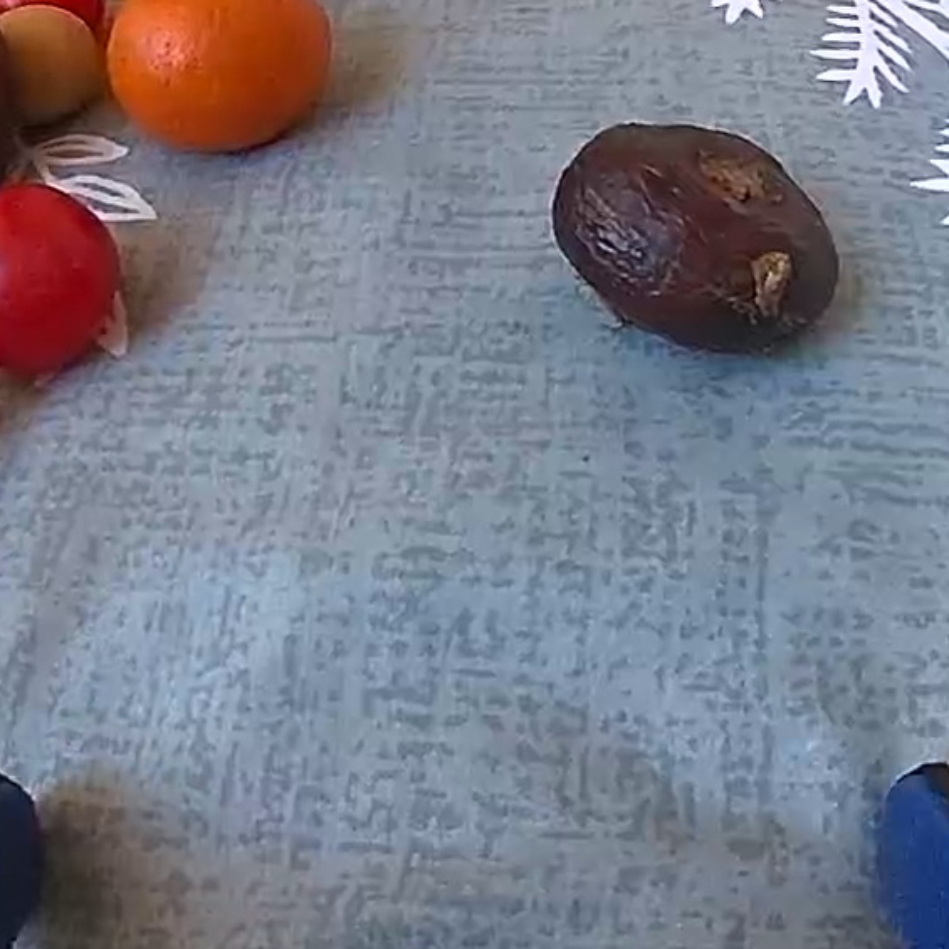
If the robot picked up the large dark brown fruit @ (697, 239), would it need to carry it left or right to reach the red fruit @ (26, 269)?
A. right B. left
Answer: B
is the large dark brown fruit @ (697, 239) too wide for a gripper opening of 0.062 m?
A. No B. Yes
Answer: A
